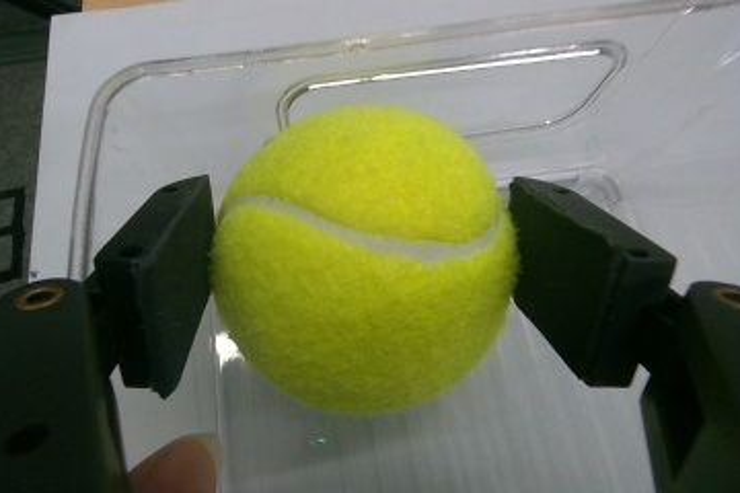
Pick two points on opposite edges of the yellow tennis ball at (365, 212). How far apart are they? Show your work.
Real size ≈ 5.5 cm
Edges: (365, 105), (365, 413)
Apparent size = 413 - 105 = 308 px
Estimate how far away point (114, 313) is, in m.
0.07
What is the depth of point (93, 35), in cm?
20.1
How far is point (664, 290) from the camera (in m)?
0.07
